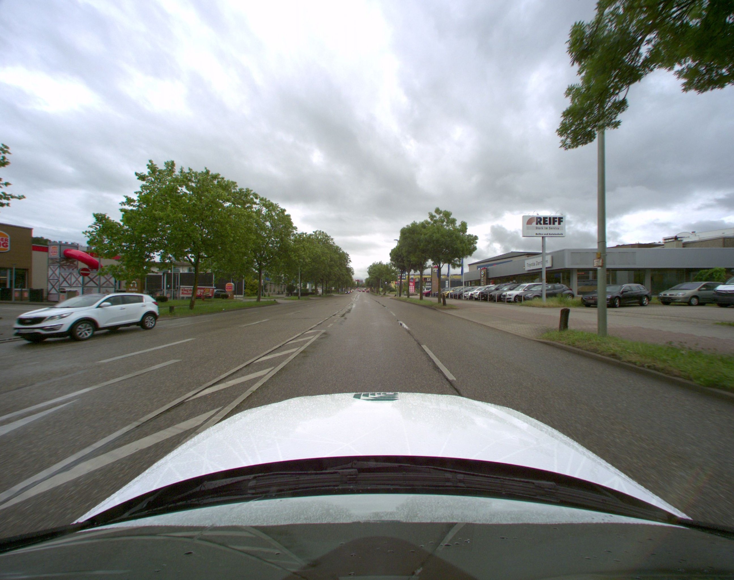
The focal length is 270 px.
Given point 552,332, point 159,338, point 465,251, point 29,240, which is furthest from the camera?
point 29,240

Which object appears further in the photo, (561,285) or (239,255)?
(239,255)

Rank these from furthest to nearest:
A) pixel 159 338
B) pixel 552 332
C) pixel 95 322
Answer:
1. pixel 95 322
2. pixel 159 338
3. pixel 552 332

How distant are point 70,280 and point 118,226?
1016cm

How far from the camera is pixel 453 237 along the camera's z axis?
18.9m

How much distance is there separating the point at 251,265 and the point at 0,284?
24291 mm

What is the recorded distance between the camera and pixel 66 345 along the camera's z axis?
8556mm

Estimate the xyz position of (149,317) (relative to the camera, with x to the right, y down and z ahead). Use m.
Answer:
(-9.93, 1.28, 12.28)

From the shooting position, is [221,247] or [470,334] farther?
[221,247]

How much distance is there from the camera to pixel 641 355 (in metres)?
5.07

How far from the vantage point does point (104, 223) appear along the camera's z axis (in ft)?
59.6

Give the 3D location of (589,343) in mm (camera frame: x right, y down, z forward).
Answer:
(4983, 1244, 6303)

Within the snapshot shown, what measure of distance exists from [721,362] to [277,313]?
18.2 m

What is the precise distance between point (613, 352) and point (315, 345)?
6802mm

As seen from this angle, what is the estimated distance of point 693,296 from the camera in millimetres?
17530

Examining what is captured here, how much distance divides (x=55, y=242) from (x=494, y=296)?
38.9m

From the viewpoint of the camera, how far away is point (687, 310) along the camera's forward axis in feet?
43.8

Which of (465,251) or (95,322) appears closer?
(95,322)

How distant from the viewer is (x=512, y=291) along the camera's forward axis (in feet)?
77.9

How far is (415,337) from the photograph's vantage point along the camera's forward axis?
8700mm

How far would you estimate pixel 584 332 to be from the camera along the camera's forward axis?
7226mm

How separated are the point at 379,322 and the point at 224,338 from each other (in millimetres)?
6241

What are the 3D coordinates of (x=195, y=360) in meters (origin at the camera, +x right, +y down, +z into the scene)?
(-3.87, 1.56, 6.00)
